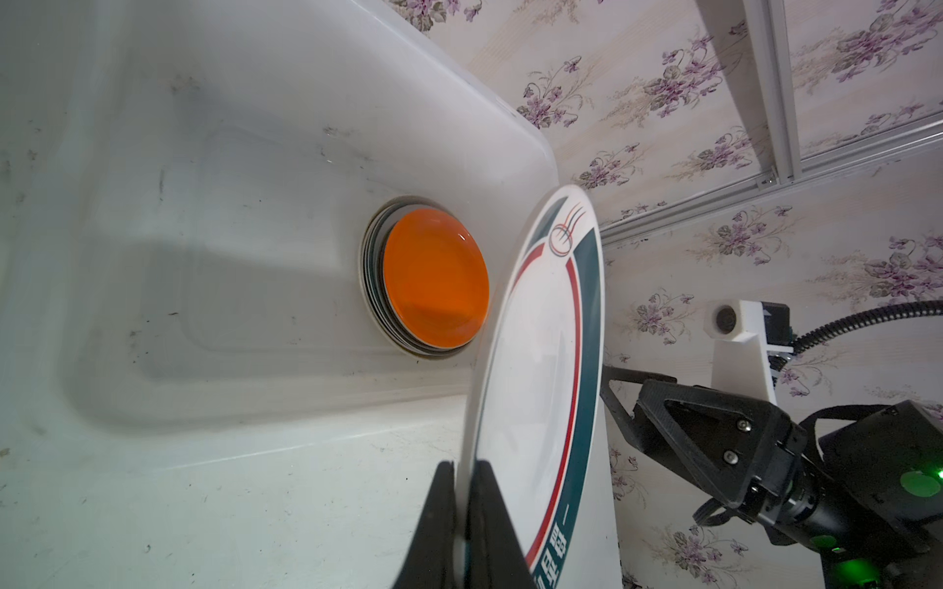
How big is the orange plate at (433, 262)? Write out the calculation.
True span ≈ 15.3 cm
Edge pixels: (411, 211), (459, 345)
Span in the image = √((459 − 411)² + (345 − 211)²) = 142 px
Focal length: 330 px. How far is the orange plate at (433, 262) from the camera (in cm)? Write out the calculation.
Depth = focal length × true span / span in the image = 330 × 15.3 / 142 = 35.6 cm
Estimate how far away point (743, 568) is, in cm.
59.8
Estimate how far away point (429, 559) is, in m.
0.061
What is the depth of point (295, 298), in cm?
31.8
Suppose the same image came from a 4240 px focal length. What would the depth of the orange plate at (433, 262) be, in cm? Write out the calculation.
Depth = focal length × true span / span in the image = 4240 × 15.3 / 142 = 456.8 cm
